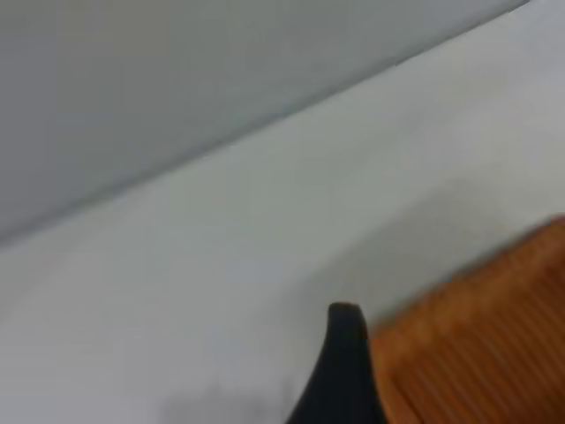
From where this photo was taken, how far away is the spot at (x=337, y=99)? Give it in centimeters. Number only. 64.4
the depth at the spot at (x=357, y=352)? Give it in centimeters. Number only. 10.2
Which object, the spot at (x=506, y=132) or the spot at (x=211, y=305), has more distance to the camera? spot at (x=506, y=132)
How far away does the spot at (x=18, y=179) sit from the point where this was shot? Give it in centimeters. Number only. 51.7
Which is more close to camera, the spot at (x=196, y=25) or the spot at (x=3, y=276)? spot at (x=196, y=25)
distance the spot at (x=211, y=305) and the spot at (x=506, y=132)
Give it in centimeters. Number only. 38.2
